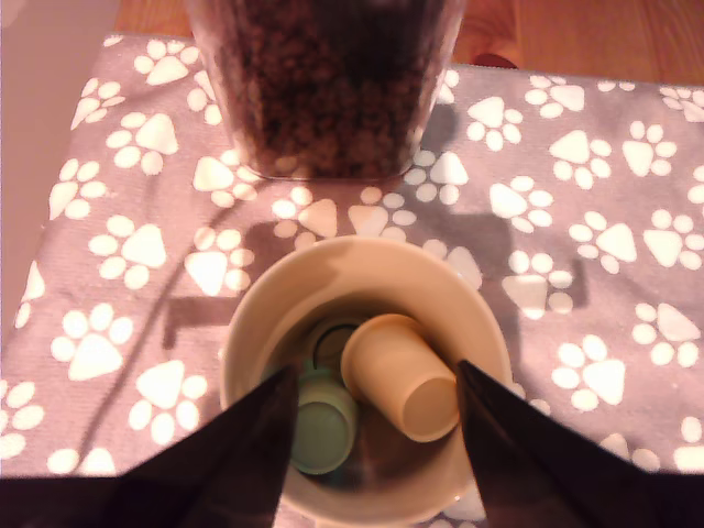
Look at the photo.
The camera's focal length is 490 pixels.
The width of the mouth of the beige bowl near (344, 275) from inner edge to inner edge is 7 cm.
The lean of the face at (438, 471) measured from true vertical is 10 degrees.
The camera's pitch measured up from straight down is 21 degrees.
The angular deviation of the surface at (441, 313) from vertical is 10 degrees.
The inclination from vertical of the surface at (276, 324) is 6 degrees.
